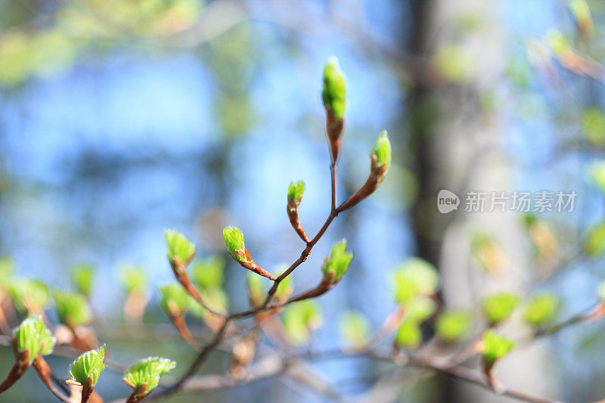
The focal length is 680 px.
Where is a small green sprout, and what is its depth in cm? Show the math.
Location: (334, 88)
Edges: (331, 56), (337, 119)
Size in pixels = sqrt((337 - 331)**2 + (119 - 56)**2) = 63 px
Real size ~ 1.5 cm
Distance = focal length * real size / size in pixels = 680 * 1.5 / 63 = 16.2 cm
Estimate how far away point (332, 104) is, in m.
0.160
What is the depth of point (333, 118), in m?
0.160
